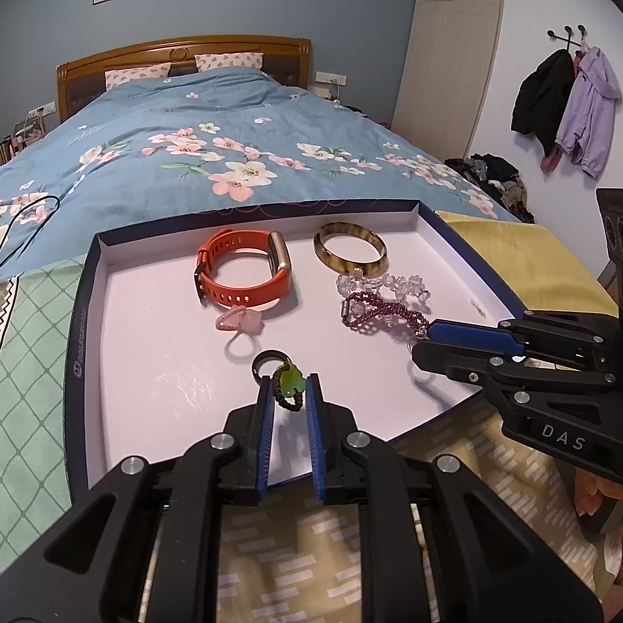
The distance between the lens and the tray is 0.15 meters.
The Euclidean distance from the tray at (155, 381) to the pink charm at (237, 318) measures 0.06 meters.
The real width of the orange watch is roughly 0.06 meters.
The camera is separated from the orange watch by 0.21 meters.
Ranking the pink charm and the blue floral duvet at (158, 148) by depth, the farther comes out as the blue floral duvet.
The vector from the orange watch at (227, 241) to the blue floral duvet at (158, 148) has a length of 0.43 meters.
